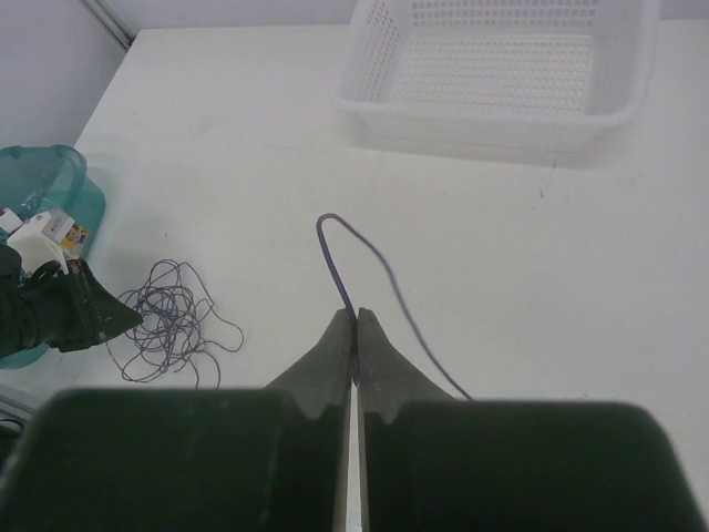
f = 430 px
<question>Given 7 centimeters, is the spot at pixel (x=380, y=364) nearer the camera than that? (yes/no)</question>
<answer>No</answer>
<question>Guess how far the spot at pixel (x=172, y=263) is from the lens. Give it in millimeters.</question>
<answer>635 millimeters</answer>
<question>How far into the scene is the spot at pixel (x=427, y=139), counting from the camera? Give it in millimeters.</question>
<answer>593 millimeters</answer>
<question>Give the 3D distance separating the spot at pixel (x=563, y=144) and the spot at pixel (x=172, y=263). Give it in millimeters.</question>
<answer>559 millimeters</answer>
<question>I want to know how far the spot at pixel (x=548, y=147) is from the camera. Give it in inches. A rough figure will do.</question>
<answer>22 inches</answer>
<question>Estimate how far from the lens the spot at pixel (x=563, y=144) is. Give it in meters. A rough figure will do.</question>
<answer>0.54 meters</answer>
